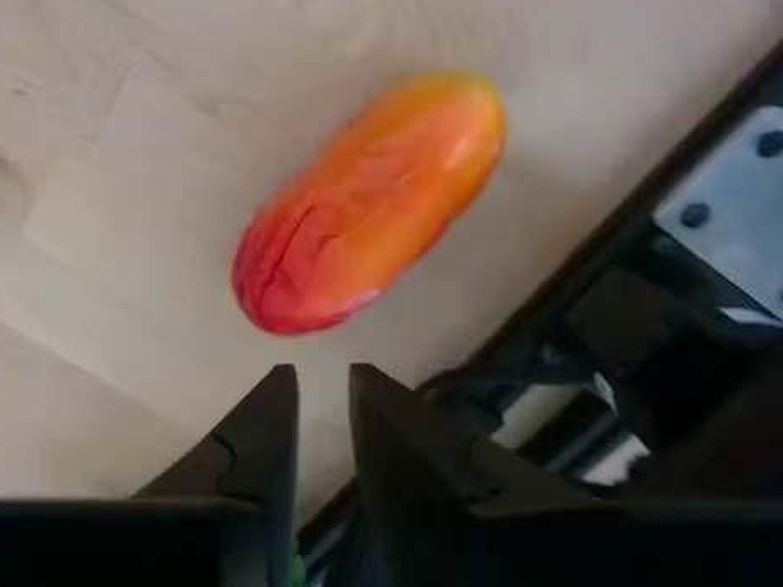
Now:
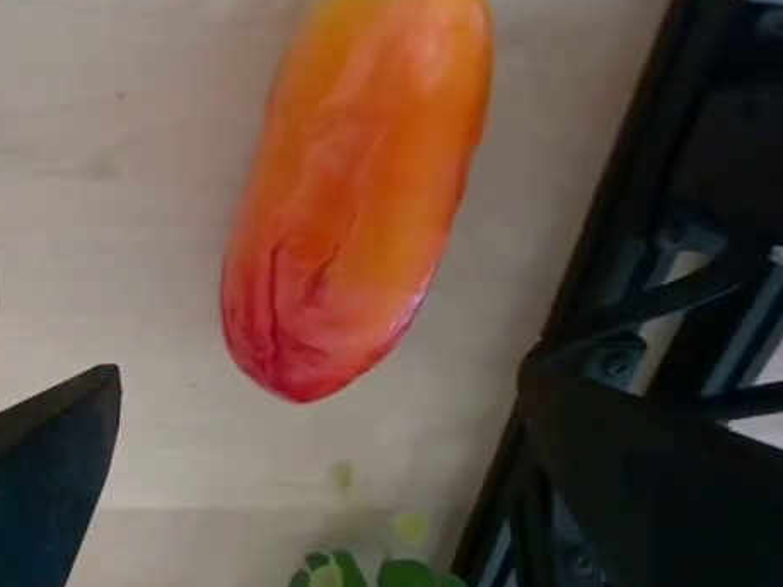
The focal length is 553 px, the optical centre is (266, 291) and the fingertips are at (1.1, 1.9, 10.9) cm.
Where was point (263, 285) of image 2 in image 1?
[287, 228]
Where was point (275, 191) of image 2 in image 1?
[327, 175]
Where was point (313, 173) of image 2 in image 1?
[356, 175]
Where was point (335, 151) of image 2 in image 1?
[377, 169]
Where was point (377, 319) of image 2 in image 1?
[344, 293]
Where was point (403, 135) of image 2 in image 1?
[420, 182]
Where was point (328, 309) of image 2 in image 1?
[317, 269]
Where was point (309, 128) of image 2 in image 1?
[368, 148]
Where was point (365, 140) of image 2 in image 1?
[398, 172]
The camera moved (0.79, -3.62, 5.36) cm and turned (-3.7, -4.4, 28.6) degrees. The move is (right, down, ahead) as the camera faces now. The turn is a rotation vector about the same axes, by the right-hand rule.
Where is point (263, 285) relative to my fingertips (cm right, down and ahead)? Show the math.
In image 1: (287, 228)
Lens distortion: small
With the camera's turn undone = (287, 228) rotated by (3.7, 4.4, -28.6) degrees = (286, 180)
Shift in y = 180 - 285 = -105 px
Pixels from centre = 180 - 291 = -111 px
Depth = (focal length · move down - pixels from centre · move ahead) / shift = (553 · (-3.62) - (-111) · 5.36) / (-105) = (-2001.86 - (-594.96)) / (-105) = -1406.9 / (-105) = 13.4 cm
Right of the camera = (x - centre x) · depth / focal length = (263 - 266) · 13.4 / 553 = -0.1 cm
Down from the camera = (y - centre y) · depth / focal length = (285 - 291) · 13.4 / 553 = -0.1 cm
Offset = (right, down, depth) - fingertips = (-0.1, -0.1, 13.4) - (1.1, 1.9, 10.9) = (-1.2, -2.0, 2.5) cm
Would the fingertips close on that exact spot? no
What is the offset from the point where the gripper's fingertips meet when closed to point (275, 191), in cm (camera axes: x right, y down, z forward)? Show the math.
In image 1: (327, 175)
Lens distortion: small
With the camera's turn undone = (327, 175) rotated by (3.7, 4.4, -28.6) degrees = (296, 112)
Shift in y = 112 - 191 = -79 px
Pixels from centre = 112 - 291 = -179 px
Depth = (focal length · move down - pixels from centre · move ahead) / shift = (553 · (-3.62) - (-179) · 5.36) / (-79) = (-2001.86 - (-959.44)) / (-79) = -1042.42 / (-79) = 13.2 cm
Right of the camera = (x - centre x) · depth / focal length = (275 - 266) · 13.2 / 553 = 0.2 cm
Down from the camera = (y - centre y) · depth / focal length = (191 - 291) · 13.2 / 553 = -2.4 cm
Offset = (right, down, depth) - fingertips = (0.2, -2.4, 13.2) - (1.1, 1.9, 10.9) = (-0.9, -4.3, 2.3) cm
Would the fingertips close on that exact spot? no
